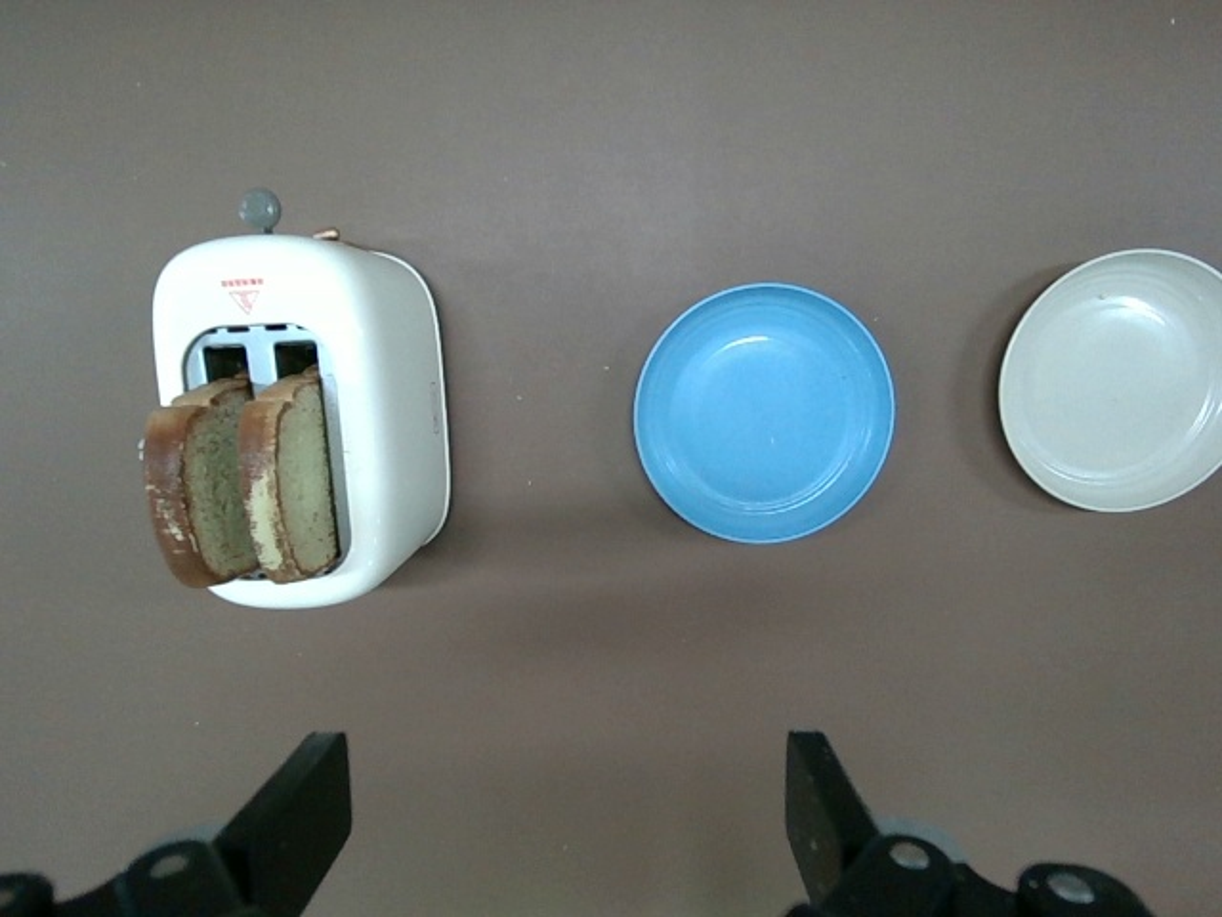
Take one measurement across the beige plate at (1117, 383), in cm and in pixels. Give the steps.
True size ≈ 19.7 cm
Edge pixels: (1109, 255), (1109, 512)
Size in the image = 512 - 255 = 257 px
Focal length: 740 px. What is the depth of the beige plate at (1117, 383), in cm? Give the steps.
Distance from the camera = focal length * true size / size in the image = 740 * 19.7 / 257 = 56.7 cm
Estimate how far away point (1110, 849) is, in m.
0.65
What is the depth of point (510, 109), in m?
0.54
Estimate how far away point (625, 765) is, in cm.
63.6
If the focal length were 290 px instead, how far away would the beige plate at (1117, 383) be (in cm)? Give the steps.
Distance from the camera = focal length * true size / size in the image = 290 * 19.7 / 257 = 22.2 cm
